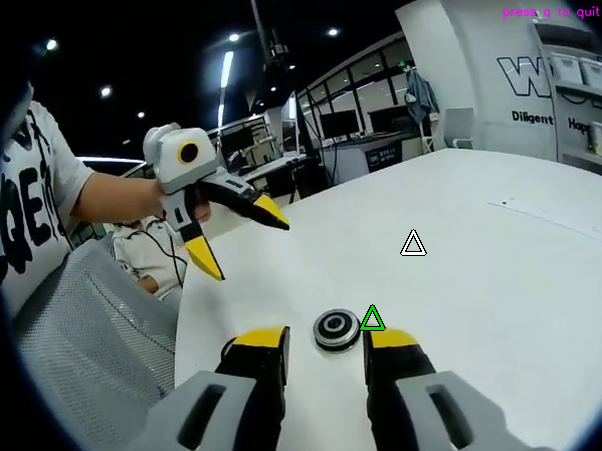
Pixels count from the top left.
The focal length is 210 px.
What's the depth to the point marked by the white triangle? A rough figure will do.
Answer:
11 in
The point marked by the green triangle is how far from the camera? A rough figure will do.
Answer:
7 in
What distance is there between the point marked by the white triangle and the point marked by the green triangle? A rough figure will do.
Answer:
6 in
